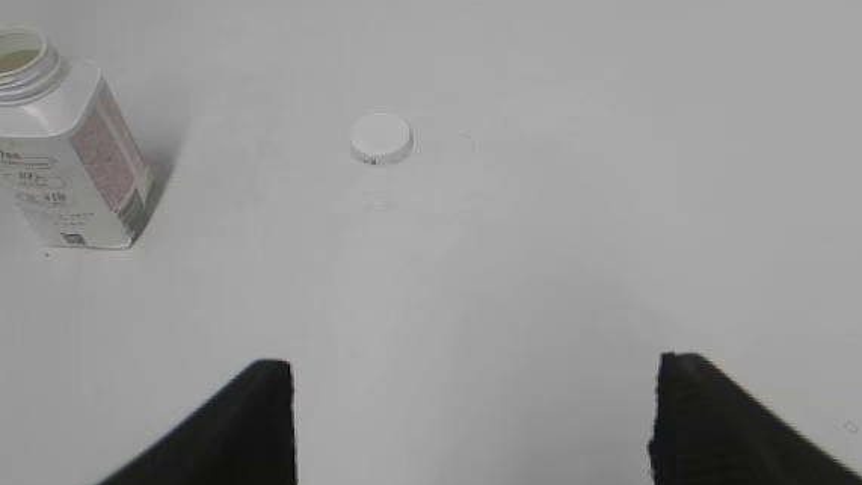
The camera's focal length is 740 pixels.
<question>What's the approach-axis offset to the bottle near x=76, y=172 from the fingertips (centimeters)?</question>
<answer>26.1</answer>
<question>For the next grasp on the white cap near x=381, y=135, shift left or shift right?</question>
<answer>left</answer>
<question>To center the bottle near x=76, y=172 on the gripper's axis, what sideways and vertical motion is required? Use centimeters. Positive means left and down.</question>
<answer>+19.5, +4.2</answer>
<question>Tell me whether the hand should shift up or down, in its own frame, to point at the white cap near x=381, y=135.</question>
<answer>down</answer>
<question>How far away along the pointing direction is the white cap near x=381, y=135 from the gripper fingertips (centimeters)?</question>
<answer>36.6</answer>
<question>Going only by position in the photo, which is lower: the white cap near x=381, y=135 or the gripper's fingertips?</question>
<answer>the gripper's fingertips</answer>
